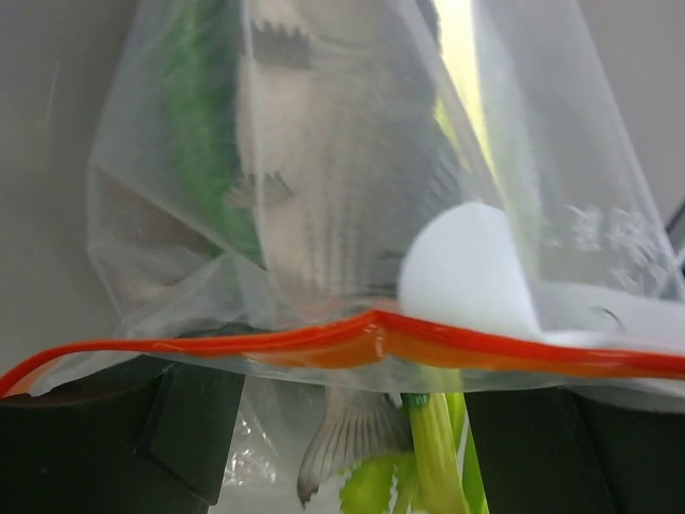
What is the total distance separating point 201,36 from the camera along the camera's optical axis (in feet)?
0.427

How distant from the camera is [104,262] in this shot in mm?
144

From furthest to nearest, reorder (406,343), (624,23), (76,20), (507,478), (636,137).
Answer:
(636,137) → (624,23) → (76,20) → (507,478) → (406,343)

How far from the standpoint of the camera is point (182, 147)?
13.6 centimetres

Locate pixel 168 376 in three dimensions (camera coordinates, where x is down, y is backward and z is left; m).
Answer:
(0.024, -0.085, 0.037)

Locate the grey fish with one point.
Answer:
[321, 182]

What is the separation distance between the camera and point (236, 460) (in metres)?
0.183

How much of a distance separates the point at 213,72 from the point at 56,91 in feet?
0.163

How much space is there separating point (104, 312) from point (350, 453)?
3.95 inches

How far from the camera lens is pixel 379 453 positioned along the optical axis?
148 millimetres

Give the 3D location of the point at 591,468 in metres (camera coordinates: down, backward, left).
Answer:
(0.032, -0.063, -0.037)

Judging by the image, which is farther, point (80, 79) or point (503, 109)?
point (503, 109)

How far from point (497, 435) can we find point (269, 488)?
133 mm

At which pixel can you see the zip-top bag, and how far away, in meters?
[161,257], 0.146 meters

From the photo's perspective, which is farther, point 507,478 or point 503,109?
point 503,109

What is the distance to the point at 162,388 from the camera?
0.266ft

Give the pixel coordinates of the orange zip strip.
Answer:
(214, 345)

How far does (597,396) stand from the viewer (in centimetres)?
6.8

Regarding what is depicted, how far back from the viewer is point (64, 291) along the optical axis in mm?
140
